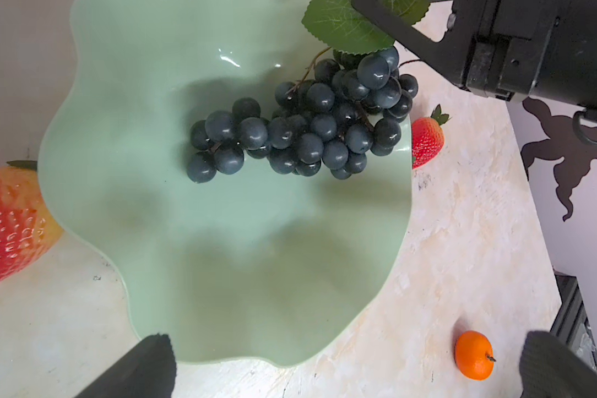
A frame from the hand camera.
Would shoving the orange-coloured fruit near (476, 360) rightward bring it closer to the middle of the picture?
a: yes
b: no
b: no
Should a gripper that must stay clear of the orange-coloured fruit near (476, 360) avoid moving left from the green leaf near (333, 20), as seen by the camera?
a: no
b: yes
a: no
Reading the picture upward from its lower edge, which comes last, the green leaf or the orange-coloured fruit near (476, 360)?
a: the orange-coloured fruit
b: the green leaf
b: the green leaf
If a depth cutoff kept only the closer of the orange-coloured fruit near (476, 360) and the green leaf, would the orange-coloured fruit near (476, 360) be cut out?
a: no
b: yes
b: yes
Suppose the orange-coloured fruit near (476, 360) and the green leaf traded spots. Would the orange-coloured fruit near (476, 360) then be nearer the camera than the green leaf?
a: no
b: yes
b: yes
